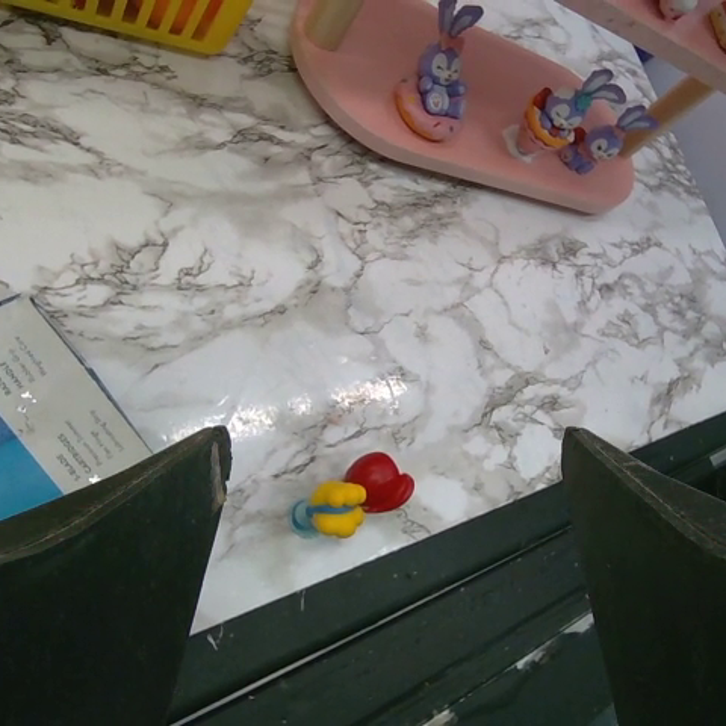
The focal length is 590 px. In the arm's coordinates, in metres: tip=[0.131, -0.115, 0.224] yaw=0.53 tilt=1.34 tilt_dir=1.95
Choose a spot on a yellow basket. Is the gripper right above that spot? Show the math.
Yellow basket: at (200, 26)
Where the gripper would land: (190, 543)
Gap right in the image ≈ -0.053 m
Gap up in the image ≈ 0.322 m
Image right, in the arm's axes = (cos(yaw), sin(yaw)) = (cos(0.53), sin(0.53)) = (0.863, 0.506)
Image up, in the arm's axes = (-sin(yaw), cos(yaw)) = (-0.506, 0.863)
Move = gap right × image right + gap up × image up = -0.053 × (0.863, 0.506) + 0.322 × (-0.506, 0.863) = (-0.209, 0.251) m
Target = tip + move = (0.131, -0.115) + (-0.209, 0.251) = (-0.078, 0.136) m
Length of the move = √((-0.209)² + 0.251²) = 0.327 m
Lined up (within 0.02 m)? 0.327 ≥ 0.02, so no
